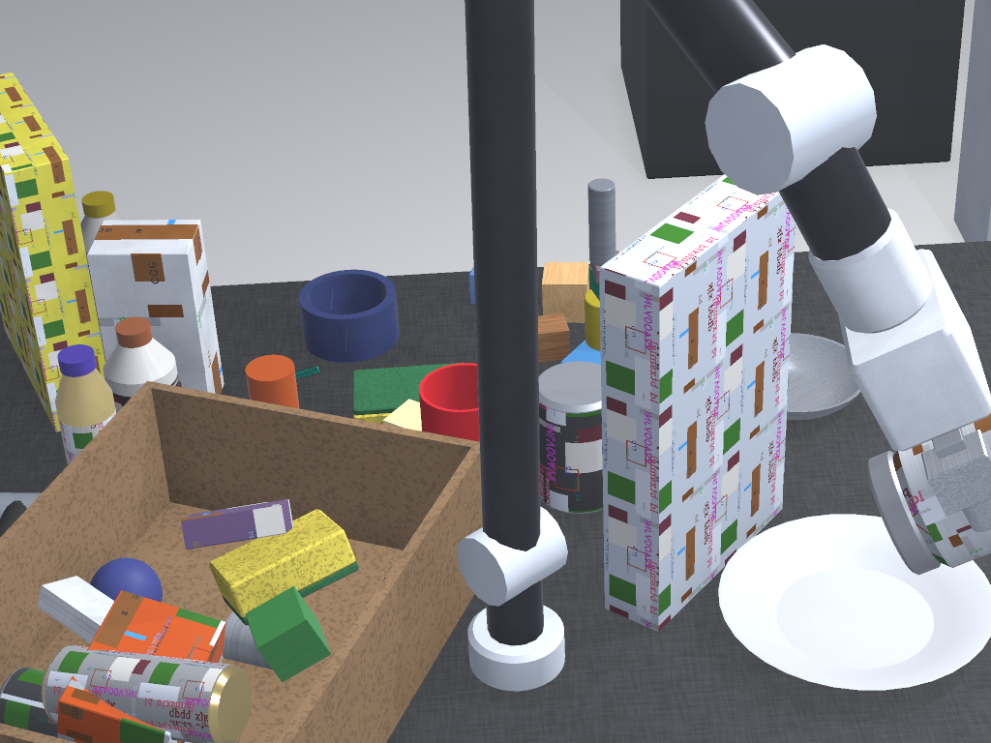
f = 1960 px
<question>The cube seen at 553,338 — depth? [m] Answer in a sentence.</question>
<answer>Its depth is about 1.82 m.</answer>
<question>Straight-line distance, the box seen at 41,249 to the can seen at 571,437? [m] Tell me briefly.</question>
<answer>Just about 0.49 m.</answer>
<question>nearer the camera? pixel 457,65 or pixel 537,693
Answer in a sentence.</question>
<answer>Pixel 537,693 is nearer.</answer>
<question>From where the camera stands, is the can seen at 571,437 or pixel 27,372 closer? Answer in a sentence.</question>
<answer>The can seen at 571,437 is the nearer one.</answer>
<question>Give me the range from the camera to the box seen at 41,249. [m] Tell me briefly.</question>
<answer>Roughly 1.68 m from the viewpoint.</answer>
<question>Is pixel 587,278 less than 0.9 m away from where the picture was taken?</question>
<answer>no</answer>
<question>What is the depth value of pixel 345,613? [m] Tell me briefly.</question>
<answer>1.54 m from the camera.</answer>
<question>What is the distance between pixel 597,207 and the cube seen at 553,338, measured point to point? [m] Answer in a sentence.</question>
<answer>It's about 0.16 m.</answer>
